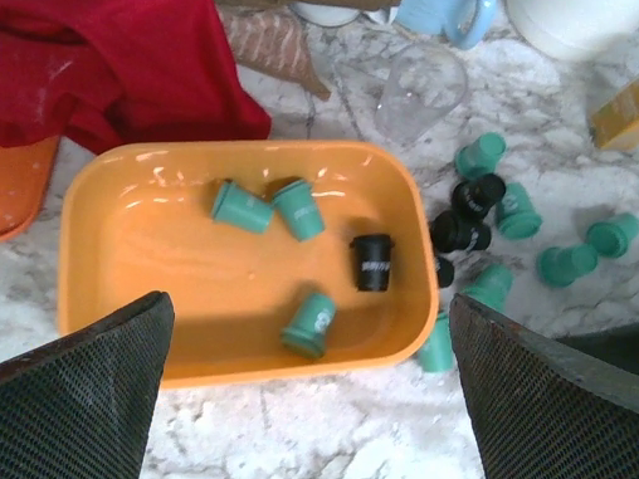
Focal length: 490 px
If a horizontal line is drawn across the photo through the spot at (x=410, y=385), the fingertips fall above it.
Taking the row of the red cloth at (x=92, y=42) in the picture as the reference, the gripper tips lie below it.
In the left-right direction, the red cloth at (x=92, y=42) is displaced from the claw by 5.6 inches to the left.
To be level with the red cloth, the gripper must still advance 9.1 inches.
